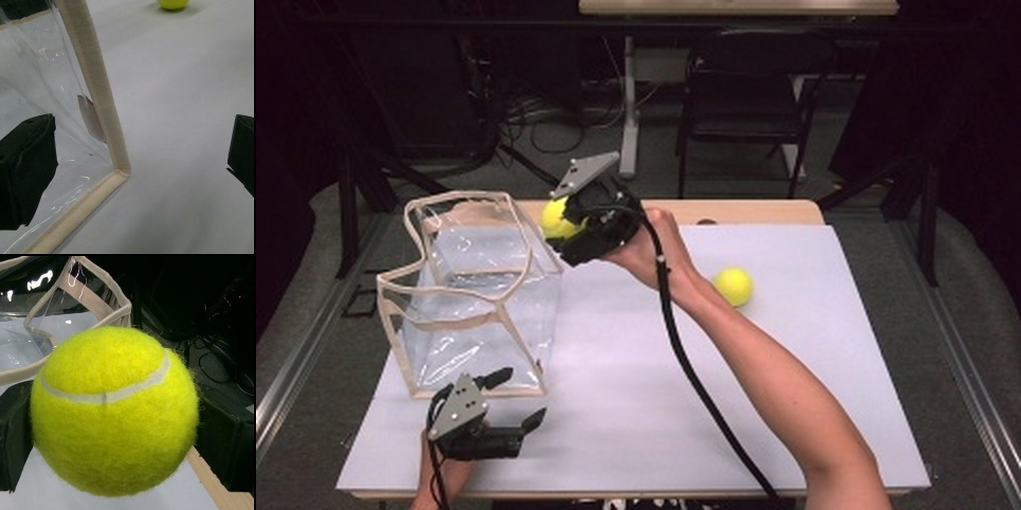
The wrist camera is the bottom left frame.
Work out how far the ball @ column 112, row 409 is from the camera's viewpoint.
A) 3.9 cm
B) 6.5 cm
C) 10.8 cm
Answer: B)
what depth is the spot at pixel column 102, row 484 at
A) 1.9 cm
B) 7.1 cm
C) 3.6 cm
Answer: B)
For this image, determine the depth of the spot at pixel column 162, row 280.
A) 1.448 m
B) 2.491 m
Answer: A)
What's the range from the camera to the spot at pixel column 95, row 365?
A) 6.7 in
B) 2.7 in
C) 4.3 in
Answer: B)
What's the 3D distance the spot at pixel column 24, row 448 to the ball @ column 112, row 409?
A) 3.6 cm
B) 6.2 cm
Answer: A)
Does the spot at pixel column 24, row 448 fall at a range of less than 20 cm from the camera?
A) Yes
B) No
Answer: A)
